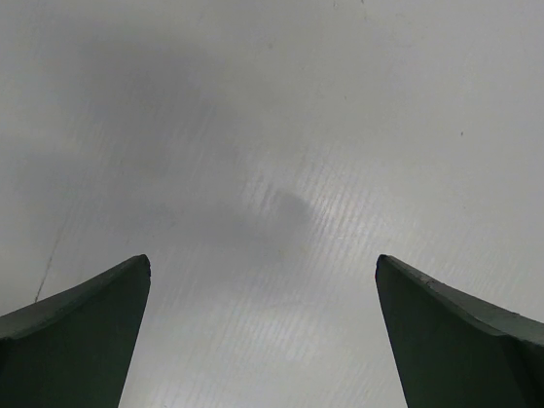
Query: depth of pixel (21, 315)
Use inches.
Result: 3.3 inches.
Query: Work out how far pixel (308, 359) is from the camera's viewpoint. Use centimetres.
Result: 21.2 centimetres.
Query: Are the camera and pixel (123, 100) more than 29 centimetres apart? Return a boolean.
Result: False
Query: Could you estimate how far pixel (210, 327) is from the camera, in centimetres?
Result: 20.1 centimetres.
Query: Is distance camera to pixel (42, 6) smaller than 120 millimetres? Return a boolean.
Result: False
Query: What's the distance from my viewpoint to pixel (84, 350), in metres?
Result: 0.094 metres.
